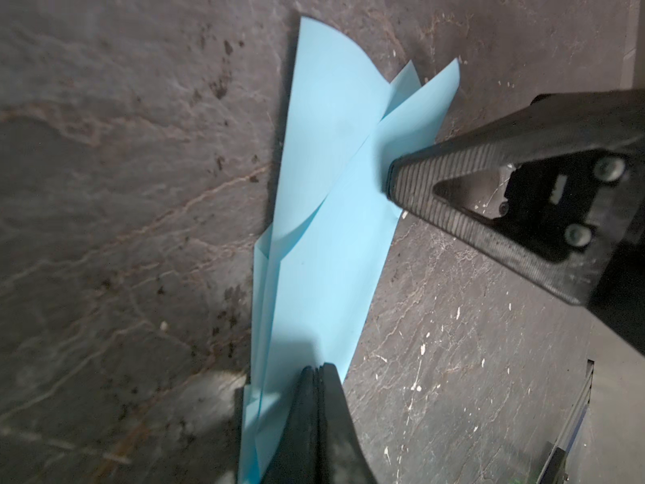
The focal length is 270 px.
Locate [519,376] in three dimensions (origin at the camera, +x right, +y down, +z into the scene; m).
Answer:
(0.179, 0.114, 0.255)

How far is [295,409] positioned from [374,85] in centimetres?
10.2

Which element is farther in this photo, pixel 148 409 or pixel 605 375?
pixel 605 375

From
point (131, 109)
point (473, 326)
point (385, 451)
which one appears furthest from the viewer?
point (473, 326)

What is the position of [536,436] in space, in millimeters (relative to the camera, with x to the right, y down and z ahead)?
(244, 207, 323)

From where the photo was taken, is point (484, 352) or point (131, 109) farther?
point (484, 352)

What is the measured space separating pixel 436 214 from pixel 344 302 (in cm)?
4.6

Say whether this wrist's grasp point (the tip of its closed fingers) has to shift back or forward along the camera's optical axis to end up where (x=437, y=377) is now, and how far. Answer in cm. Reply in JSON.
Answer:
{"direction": "forward", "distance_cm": 6.3}

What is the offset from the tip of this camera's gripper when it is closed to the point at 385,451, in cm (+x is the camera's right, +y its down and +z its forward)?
(3.3, 4.8, 4.0)

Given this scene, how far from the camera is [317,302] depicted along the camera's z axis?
0.312ft

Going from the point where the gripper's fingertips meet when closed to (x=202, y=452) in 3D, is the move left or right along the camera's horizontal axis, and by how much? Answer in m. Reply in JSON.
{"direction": "left", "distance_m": 0.032}

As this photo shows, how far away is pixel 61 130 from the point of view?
5.2 centimetres

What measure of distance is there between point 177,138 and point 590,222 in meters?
0.13

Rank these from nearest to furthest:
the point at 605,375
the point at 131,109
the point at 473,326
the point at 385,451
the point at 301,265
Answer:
1. the point at 131,109
2. the point at 301,265
3. the point at 385,451
4. the point at 473,326
5. the point at 605,375

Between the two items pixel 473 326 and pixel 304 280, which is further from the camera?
pixel 473 326

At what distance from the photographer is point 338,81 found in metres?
0.09

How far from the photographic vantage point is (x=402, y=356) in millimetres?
134

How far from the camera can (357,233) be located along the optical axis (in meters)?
0.10

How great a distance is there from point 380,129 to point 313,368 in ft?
0.28

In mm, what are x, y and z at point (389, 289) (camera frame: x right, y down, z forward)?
(29, 19, 121)

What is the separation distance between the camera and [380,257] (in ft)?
0.37

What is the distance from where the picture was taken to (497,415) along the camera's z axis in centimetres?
23.1

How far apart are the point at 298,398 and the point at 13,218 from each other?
0.249 feet

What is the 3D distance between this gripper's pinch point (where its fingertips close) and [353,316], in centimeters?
2.7

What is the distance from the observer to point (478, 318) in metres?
0.18

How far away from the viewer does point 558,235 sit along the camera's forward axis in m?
0.10

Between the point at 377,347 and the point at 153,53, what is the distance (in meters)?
0.12
